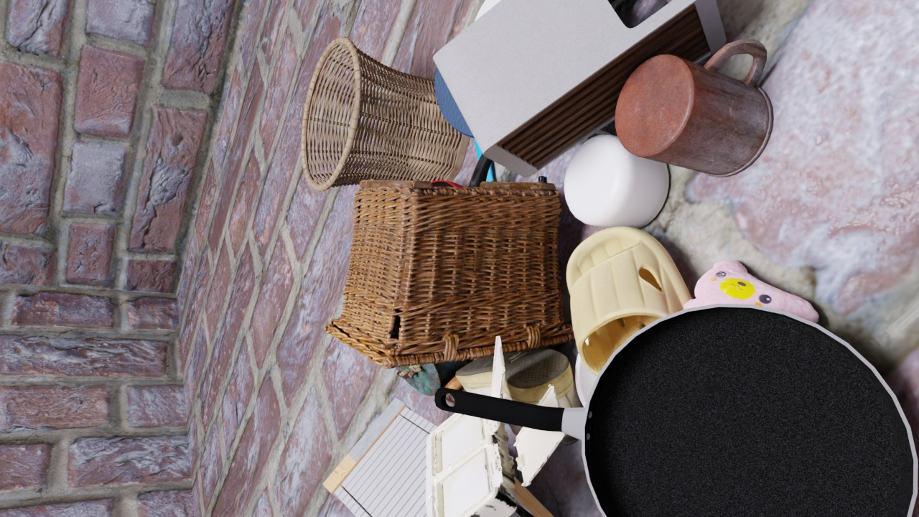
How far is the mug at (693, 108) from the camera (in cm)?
57.4
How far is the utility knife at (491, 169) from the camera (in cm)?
94.4
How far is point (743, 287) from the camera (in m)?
0.520
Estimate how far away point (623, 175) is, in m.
0.652
